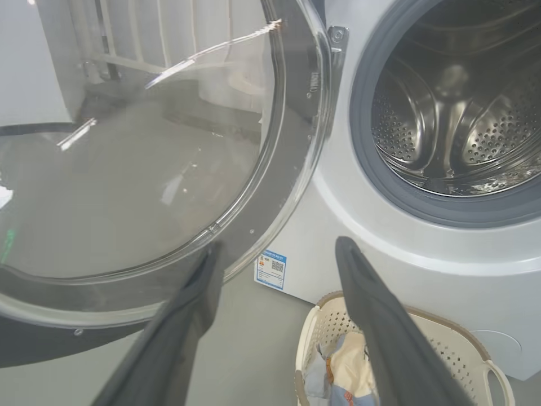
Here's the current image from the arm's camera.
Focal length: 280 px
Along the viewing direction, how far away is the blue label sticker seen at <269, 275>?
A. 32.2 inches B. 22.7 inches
B
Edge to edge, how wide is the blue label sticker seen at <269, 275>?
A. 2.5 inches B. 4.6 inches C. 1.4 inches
A
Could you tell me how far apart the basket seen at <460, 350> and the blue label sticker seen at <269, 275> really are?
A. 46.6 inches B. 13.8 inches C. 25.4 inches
B
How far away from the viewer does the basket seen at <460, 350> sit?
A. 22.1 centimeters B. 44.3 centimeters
B
